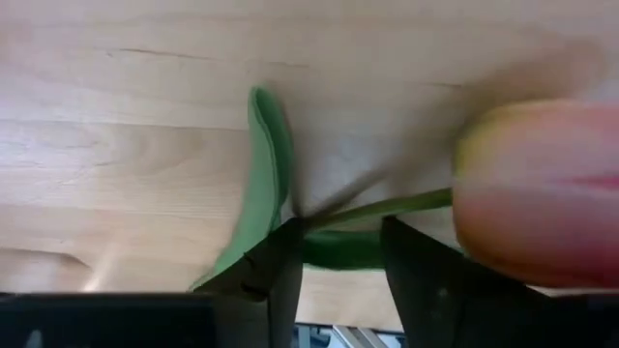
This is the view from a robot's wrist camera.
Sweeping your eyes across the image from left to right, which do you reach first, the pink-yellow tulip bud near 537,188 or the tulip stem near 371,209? The tulip stem.
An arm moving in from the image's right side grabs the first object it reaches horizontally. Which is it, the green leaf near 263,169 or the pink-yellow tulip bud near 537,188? The pink-yellow tulip bud.
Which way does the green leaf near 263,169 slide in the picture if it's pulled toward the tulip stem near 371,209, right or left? Right.
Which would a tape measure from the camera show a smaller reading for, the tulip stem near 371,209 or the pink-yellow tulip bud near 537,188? The pink-yellow tulip bud.
